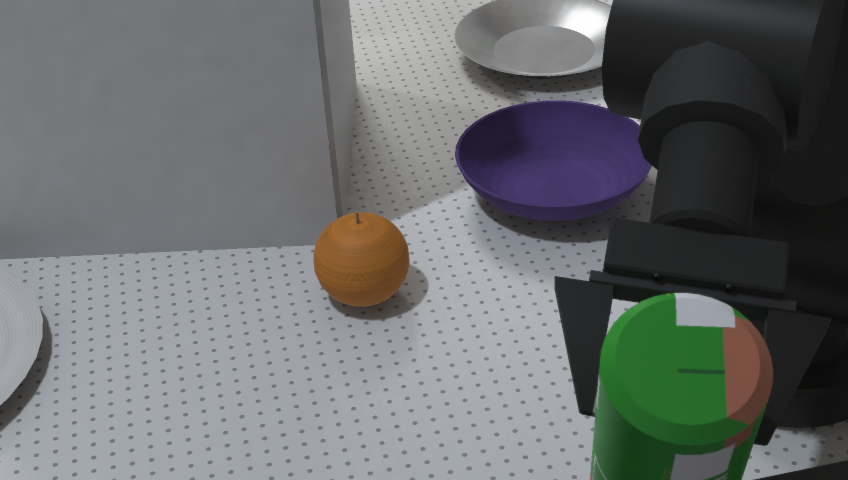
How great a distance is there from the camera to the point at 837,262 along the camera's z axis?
2.660 feet

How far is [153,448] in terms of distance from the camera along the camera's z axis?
0.90 metres

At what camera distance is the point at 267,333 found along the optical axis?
0.99 m

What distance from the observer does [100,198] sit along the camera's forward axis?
1051 millimetres

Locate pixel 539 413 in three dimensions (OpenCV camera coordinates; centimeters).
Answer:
(7.9, 11.9, 90.7)

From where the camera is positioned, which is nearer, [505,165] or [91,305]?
[91,305]

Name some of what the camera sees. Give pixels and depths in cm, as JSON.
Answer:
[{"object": "plate", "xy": [535, 36], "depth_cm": 134.5}]

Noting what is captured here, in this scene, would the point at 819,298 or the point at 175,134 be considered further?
the point at 175,134

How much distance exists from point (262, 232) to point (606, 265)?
0.49 metres

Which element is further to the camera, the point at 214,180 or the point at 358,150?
the point at 358,150

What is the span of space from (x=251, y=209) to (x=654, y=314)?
56.5 centimetres

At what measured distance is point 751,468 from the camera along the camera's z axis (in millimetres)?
855

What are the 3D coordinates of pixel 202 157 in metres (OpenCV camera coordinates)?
(-0.172, -0.064, 1.029)

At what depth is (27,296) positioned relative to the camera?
39.92 inches

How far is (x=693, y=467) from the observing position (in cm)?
53.9

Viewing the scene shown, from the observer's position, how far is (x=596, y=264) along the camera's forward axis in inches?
40.90

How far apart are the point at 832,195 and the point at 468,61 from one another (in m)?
0.56

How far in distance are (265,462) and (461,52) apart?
1.909 ft
